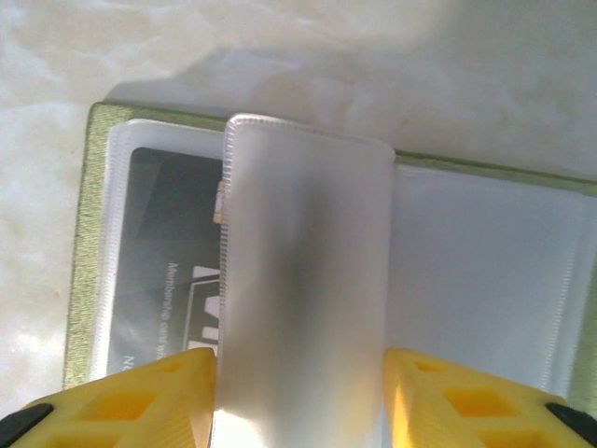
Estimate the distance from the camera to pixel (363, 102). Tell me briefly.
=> 10.6 centimeters or so.
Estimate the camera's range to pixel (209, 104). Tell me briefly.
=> Around 10.2 centimeters.
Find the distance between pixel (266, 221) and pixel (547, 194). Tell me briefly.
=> Roughly 8.2 centimeters.
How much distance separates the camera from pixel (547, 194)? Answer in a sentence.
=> Its depth is about 10.6 centimeters.
